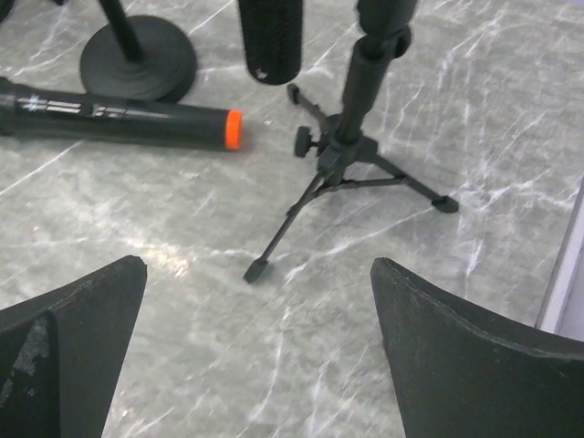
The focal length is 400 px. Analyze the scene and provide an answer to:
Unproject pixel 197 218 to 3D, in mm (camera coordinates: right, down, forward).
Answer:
(-79, 0, 327)

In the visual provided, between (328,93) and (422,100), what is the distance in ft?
0.285

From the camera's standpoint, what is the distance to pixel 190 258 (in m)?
0.316

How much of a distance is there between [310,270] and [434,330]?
224 mm

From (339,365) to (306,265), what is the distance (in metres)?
0.078

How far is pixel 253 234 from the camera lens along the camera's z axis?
1.064ft

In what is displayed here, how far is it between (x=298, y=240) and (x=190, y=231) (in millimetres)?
90

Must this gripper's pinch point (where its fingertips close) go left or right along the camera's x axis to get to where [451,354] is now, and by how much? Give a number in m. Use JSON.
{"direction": "right", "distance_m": 0.048}

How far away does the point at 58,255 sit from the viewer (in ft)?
1.025

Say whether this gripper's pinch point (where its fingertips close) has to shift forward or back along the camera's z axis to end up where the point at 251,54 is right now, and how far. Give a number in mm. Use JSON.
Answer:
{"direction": "forward", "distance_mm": 98}

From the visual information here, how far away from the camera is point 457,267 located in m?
0.322

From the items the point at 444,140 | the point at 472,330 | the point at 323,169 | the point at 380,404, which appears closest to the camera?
the point at 472,330

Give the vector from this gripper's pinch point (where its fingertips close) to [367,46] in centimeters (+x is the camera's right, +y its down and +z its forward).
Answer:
(4.8, -9.6, 3.0)

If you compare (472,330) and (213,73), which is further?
(213,73)

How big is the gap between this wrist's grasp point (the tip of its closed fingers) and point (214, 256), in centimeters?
17.6

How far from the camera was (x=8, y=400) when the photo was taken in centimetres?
7.2

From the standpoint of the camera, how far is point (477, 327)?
3.29 inches

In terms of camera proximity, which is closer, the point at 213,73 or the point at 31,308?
the point at 31,308

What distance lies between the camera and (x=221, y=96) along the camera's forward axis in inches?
14.45

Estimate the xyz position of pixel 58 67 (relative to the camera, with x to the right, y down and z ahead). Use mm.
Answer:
(-229, -149, 372)

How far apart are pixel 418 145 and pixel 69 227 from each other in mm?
308

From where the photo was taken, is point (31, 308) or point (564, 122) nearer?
point (31, 308)

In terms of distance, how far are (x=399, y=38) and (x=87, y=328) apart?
168mm

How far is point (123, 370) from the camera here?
0.941 ft

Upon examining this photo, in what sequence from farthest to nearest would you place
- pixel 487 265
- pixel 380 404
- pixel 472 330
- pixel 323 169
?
pixel 487 265, pixel 380 404, pixel 323 169, pixel 472 330

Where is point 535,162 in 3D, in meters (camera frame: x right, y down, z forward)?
(0.212, -0.049, 0.355)

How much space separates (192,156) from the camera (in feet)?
1.133
